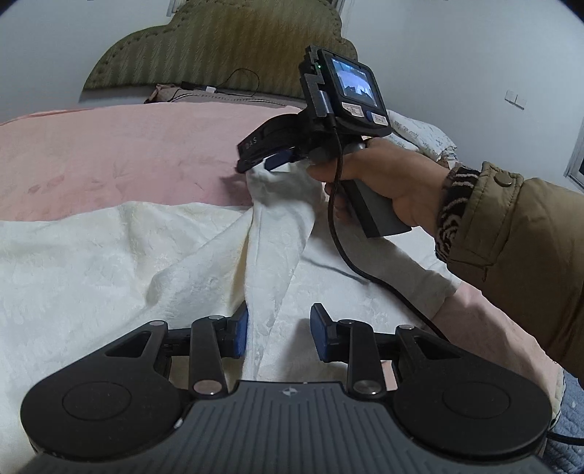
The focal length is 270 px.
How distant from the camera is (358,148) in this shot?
22.4 centimetres

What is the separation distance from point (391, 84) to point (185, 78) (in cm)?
162.7

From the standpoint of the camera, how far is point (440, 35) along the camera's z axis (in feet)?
4.31

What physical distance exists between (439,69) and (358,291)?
209.4 cm

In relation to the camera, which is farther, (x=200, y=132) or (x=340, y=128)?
(x=200, y=132)

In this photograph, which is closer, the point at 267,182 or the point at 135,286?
the point at 135,286

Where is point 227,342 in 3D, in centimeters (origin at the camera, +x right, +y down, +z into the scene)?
(-2.3, 3.7, 9.8)

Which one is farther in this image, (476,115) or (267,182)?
(476,115)

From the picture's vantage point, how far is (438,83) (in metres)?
1.50

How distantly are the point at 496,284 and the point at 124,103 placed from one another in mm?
1522

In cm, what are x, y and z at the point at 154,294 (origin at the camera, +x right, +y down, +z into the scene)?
(-7.7, 2.8, 14.3)

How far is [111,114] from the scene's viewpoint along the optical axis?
389mm

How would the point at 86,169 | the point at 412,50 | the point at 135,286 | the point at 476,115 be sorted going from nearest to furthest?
the point at 135,286, the point at 86,169, the point at 476,115, the point at 412,50

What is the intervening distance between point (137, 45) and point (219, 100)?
0.56 meters

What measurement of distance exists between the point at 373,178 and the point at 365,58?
2.15 metres

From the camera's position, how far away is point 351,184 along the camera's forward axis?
8.92 inches

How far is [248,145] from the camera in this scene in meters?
0.26

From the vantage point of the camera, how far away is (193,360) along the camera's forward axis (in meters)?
0.07

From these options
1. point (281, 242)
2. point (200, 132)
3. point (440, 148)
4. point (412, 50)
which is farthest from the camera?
point (412, 50)

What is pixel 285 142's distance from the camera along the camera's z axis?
0.771 ft

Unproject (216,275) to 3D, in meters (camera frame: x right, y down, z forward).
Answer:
(-0.044, 0.017, 0.161)

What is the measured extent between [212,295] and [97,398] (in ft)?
0.35

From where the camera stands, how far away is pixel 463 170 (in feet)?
0.55
